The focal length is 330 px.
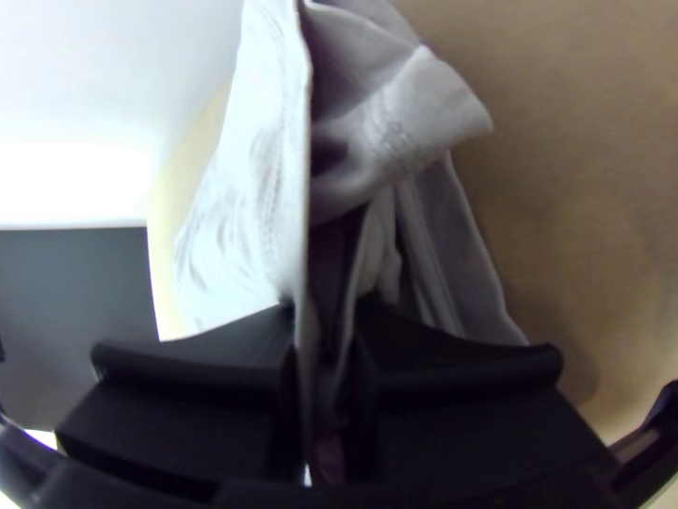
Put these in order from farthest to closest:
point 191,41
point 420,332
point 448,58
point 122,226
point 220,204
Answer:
1. point 122,226
2. point 191,41
3. point 220,204
4. point 448,58
5. point 420,332

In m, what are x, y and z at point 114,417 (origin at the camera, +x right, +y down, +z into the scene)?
(-0.029, 0.023, 0.032)

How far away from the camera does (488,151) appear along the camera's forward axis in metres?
0.090

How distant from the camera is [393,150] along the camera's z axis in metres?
0.076

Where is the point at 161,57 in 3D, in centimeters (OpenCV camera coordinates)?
(-16.7, -18.0, 22.7)

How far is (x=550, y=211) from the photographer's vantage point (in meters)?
0.078

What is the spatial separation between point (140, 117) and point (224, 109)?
18.5 cm

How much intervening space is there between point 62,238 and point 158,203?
1321 mm

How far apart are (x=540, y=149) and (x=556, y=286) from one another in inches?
1.56

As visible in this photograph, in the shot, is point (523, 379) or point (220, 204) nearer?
point (523, 379)

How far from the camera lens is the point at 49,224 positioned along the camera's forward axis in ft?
3.454

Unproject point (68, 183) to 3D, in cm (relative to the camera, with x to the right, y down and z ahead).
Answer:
(-60.4, -13.7, 52.2)

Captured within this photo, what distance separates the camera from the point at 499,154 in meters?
0.088

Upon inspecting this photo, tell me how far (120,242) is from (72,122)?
4.860ft

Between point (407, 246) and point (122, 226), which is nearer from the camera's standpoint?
point (407, 246)

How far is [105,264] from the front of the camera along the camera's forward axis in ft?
4.695

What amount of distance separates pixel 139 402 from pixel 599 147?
0.112m

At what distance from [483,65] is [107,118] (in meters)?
0.431

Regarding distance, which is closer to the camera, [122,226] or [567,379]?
[567,379]

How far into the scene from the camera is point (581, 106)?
0.210 feet

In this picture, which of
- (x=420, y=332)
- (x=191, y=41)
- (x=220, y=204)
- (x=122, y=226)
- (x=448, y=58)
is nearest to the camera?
(x=420, y=332)

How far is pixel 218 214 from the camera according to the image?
0.579 ft

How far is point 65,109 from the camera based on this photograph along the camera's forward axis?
257 mm
